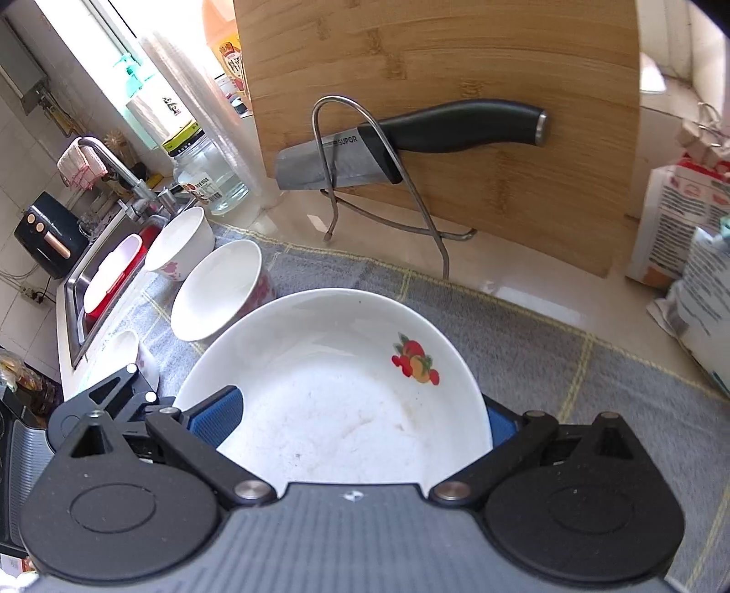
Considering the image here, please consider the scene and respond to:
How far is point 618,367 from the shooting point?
0.546ft

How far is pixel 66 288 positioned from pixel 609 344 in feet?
4.365

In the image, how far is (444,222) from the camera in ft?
0.804

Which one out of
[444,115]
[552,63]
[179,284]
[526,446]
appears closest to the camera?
[526,446]

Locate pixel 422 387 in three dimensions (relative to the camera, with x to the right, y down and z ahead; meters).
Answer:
(0.029, 0.032, 0.138)

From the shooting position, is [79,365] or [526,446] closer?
[526,446]

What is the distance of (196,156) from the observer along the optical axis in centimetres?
42.5

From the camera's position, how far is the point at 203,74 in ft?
0.960

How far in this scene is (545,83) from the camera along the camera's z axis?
120 millimetres

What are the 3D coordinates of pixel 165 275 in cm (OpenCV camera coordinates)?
(-24.8, -4.7, 39.6)

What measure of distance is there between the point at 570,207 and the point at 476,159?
62 millimetres

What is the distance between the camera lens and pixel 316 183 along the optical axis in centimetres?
30.7

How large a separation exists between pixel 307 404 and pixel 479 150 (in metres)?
0.169

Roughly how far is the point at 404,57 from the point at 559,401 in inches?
9.26

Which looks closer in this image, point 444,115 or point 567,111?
point 567,111

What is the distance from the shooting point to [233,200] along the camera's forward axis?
49.2 centimetres

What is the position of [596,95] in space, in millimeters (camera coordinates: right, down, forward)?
(115, -102, 104)

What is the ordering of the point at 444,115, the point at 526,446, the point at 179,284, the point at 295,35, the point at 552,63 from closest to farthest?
1. the point at 526,446
2. the point at 552,63
3. the point at 444,115
4. the point at 295,35
5. the point at 179,284

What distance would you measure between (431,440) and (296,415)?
6.9cm

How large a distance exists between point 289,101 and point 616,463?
13.20 inches

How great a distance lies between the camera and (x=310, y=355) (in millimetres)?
170

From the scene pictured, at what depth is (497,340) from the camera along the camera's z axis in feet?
0.708

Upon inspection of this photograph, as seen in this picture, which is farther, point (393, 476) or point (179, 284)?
point (179, 284)
